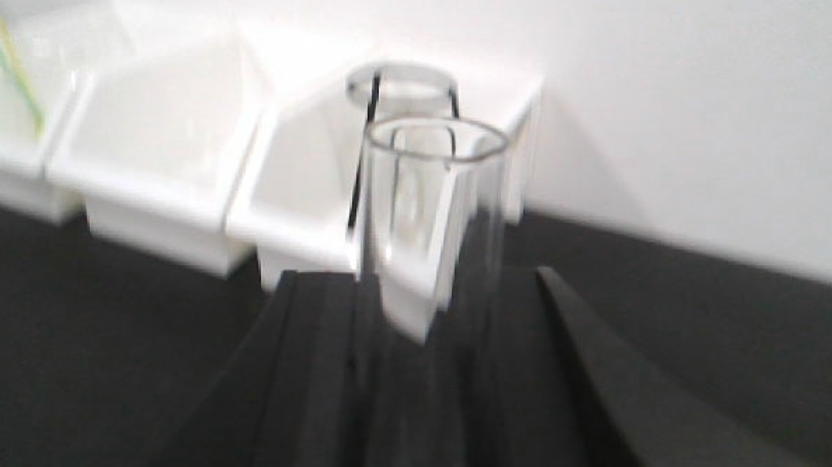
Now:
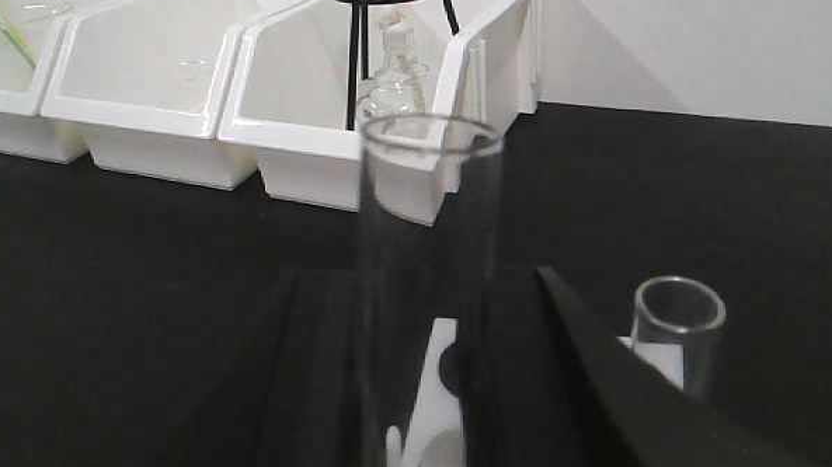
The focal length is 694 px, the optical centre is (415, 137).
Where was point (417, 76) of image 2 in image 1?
[419, 177]
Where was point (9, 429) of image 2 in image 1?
out of view
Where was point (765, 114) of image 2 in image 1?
[733, 245]
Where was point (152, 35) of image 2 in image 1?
[159, 98]
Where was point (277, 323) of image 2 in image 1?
on the gripper
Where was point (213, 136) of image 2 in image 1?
[221, 221]
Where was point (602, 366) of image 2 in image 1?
on the gripper
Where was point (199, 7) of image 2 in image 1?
[206, 71]
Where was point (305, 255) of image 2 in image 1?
hidden
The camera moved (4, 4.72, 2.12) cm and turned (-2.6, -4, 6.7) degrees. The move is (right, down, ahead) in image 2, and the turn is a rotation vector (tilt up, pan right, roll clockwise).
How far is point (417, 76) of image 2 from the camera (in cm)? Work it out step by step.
Match in image 1: (419, 177)
Lens distortion: small
With the camera's turn undone = (419, 177) rotated by (2.6, 4, -6.7) degrees = (470, 142)
Disparity in y = 142 − 76 = 66 px
Pixels from centre = 142 − 137 = 5 px
Depth = (focal length × move down − pixels from centre × move ahead) ÷ disparity = (694 × 4.72 − 5 × 2.12) ÷ 66 = (3275.68 − 10.6) ÷ 66 = 3265.08 ÷ 66 = 49.5 cm
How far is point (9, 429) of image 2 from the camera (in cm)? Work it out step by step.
Match in image 1: out of view, so can't triangulate
Depth by eye ≈ 31.0 cm
